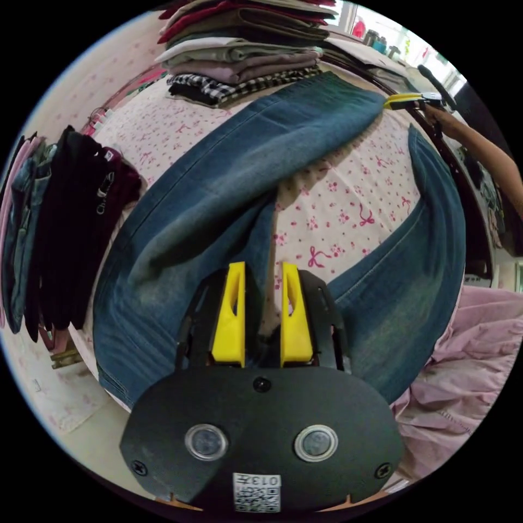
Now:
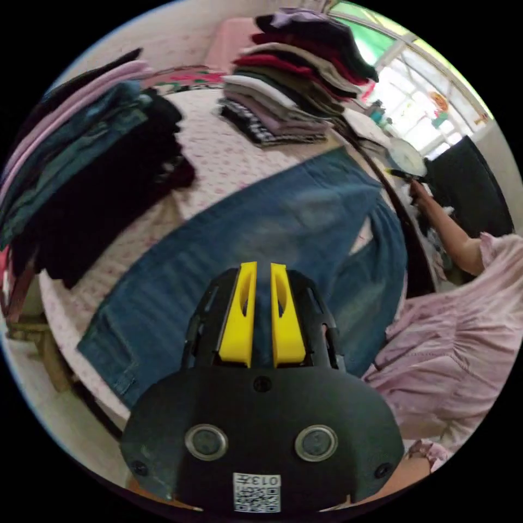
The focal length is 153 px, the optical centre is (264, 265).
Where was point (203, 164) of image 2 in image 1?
[151, 161]
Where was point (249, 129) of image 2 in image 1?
[203, 93]
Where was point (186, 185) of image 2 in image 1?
[136, 197]
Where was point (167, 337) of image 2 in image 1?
[151, 370]
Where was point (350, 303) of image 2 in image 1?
[387, 319]
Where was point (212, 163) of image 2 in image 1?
[160, 155]
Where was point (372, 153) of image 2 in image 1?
[391, 83]
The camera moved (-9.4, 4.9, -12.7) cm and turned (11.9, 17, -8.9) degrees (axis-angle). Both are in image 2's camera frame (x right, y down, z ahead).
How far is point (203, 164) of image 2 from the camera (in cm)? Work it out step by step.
Same point in image 1: (151, 161)
Lens distortion: too large to triangulate
Estimated depth ~ 30.3 cm
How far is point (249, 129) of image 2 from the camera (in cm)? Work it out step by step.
Same point in image 1: (203, 93)
Lens distortion: too large to triangulate
Estimated depth ~ 34.1 cm
